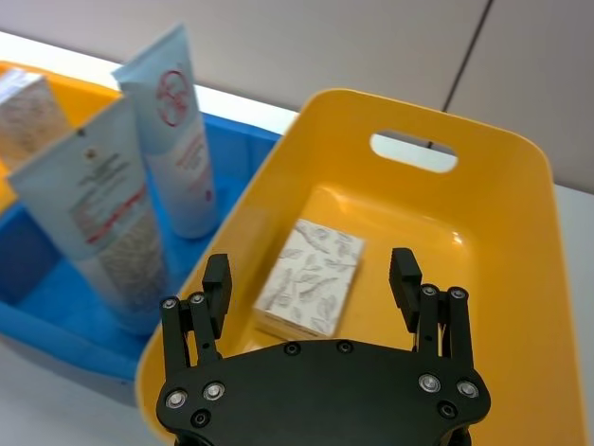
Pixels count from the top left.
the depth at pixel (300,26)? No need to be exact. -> 41cm.
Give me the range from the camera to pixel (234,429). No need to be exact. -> 10cm.
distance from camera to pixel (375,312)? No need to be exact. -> 32cm.
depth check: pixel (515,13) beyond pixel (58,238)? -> Yes.
